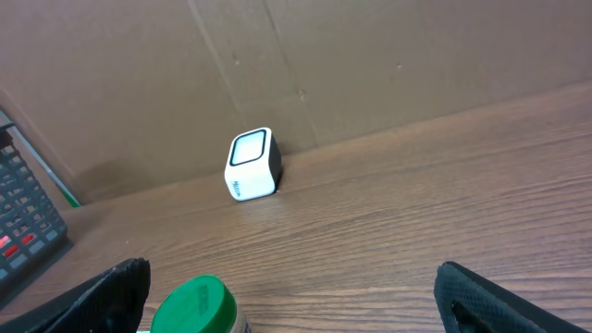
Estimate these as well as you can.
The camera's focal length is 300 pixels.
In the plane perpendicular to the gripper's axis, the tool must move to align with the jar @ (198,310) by 0.076 meters to the left and 0.133 meters down.
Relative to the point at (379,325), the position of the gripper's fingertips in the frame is higher.
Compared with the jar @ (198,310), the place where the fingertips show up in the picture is higher.
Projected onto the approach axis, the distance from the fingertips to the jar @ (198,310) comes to 0.096 meters.
